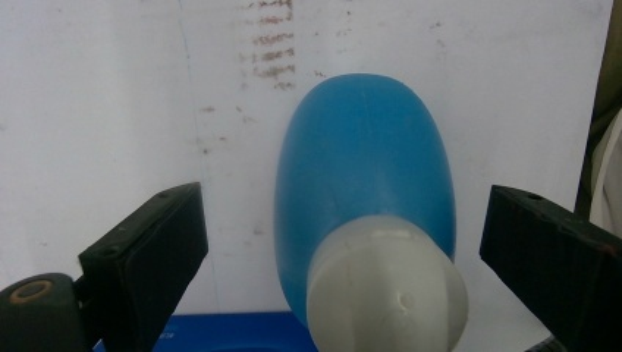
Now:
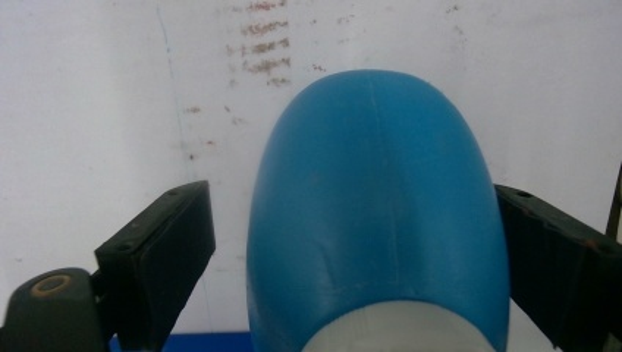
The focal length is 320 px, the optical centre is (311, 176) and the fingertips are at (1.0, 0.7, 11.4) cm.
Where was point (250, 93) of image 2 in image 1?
[259, 95]
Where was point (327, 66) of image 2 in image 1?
[327, 73]
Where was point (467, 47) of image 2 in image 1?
[448, 58]
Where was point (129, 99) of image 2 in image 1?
[151, 99]
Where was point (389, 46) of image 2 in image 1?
[381, 56]
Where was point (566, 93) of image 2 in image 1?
[535, 98]
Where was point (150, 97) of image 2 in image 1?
[170, 98]
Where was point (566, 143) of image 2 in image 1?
[536, 141]
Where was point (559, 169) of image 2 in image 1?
[530, 164]
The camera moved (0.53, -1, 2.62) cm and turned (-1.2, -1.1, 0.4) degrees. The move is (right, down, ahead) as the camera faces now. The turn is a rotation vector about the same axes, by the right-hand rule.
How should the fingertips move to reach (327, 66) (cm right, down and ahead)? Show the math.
Match in image 1: (327, 73)
Lens distortion: small
With the camera's turn undone = (327, 73) rotated by (1.2, 1.1, -0.4) degrees = (333, 65)
Disparity in x = 333 − 327 = 6 px, too small to triangulate
Depth by eye ≈ 19.4 cm
Right of the camera = (x − centre x) × depth ÷ focal length = (327 − 311) × 19.4 ÷ 320 = 1.0 cm
Down from the camera = (y − centre y) × depth ÷ focal length = (66 − 176) × 19.4 ÷ 320 = -6.7 cm
Offset = (right, down, depth) − fingertips = (1.0, -6.7, 19.4) − (1.0, 0.7, 11.4) = (0.0, -7.4, 8.0) cm
Would closing now pinch that exact spot? no
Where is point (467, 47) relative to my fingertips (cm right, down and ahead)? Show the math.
Match in image 1: (448, 58)
Lens distortion: small
With the camera's turn undone = (448, 58) rotated by (1.2, 1.1, -0.4) degrees = (456, 48)
Disparity in x = 456 − 467 = -11 px
Pixels from centre = 456 − 311 = 145 px
Depth = (focal length × move right − pixels from centre × move ahead) ÷ disparity = (320 × 0.53 − 145 × 2.62) ÷ (-11) = (169.6 − 379.9) ÷ (-11) = -210.3 ÷ (-11) = 19.1 cm
Right of the camera = (x − centre x) × depth ÷ focal length = (467 − 311) × 19.1 ÷ 320 = 9.3 cm
Down from the camera = (y − centre y) × depth ÷ focal length = (47 − 176) × 19.1 ÷ 320 = -7.7 cm
Offset = (right, down, depth) − fingertips = (9.3, -7.7, 19.1) − (1.0, 0.7, 11.4) = (8.3, -8.4, 7.7) cm
Would closing now pinch that exact spot? no
